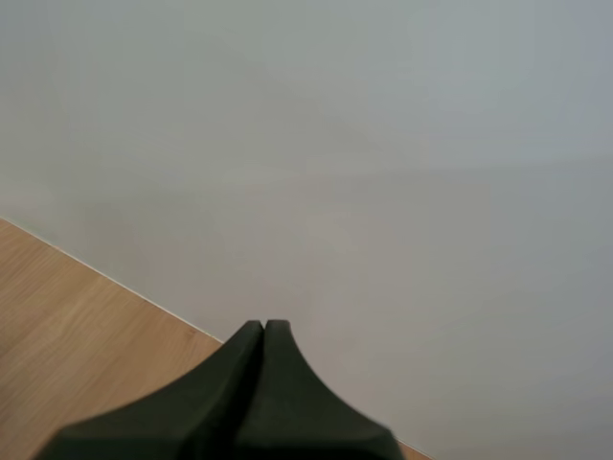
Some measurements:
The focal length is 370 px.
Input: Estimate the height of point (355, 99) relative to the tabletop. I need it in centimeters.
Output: Roughly 34.4 cm.
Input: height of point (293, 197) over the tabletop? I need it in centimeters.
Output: Roughly 25.1 cm.
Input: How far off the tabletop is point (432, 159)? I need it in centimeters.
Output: Roughly 33.5 cm.
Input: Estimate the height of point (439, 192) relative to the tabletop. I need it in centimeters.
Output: Roughly 31.6 cm.
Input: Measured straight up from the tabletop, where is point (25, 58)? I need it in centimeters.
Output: Roughly 24.1 cm.
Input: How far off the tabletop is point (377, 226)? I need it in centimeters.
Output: Roughly 26.7 cm.
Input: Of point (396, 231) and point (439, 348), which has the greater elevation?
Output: Point (396, 231).
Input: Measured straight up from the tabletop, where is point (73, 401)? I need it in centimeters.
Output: Roughly 0.0 cm.
